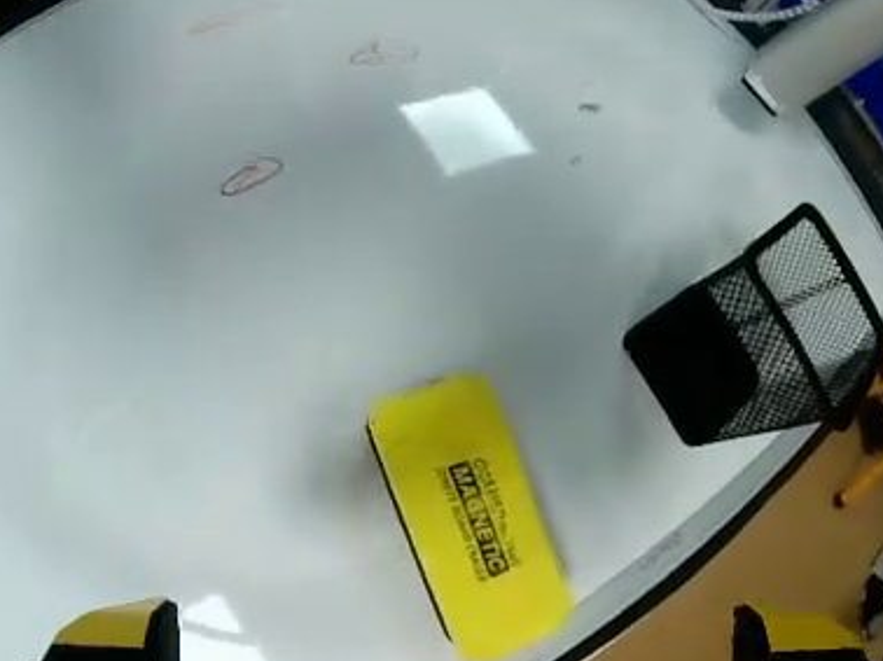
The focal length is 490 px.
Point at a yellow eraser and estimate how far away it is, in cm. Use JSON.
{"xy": [440, 435], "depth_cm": 18.3}
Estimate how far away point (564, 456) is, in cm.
22.1
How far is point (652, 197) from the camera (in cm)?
26.8
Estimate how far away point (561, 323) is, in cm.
23.4
